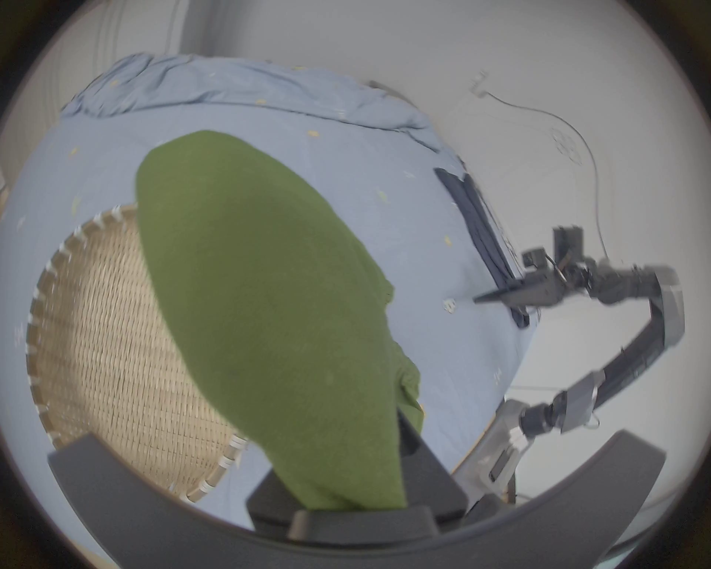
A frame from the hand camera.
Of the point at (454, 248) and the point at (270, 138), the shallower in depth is the point at (270, 138).
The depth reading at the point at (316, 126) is 40.9 cm.
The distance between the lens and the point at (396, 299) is 32.1 cm.
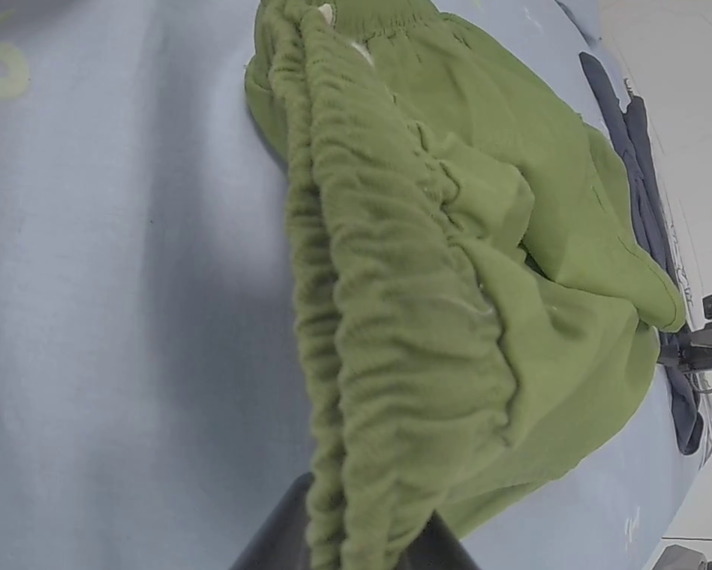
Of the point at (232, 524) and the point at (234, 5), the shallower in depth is the point at (232, 524).
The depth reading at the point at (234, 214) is 12.1 cm.
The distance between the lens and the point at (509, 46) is 34.3 cm.
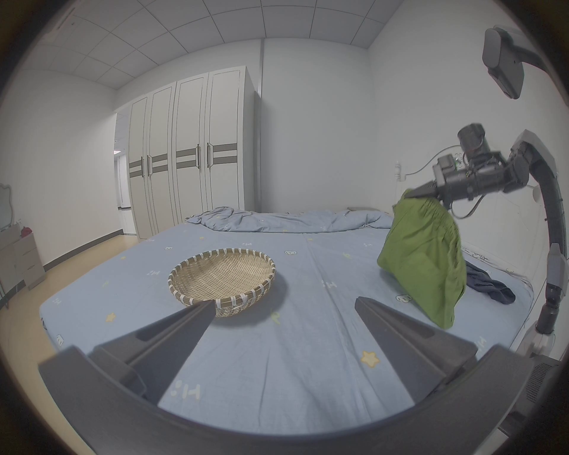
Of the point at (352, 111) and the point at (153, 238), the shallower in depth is the point at (153, 238).
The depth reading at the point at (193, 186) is 137.2 cm.
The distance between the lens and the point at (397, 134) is 122.9 cm.
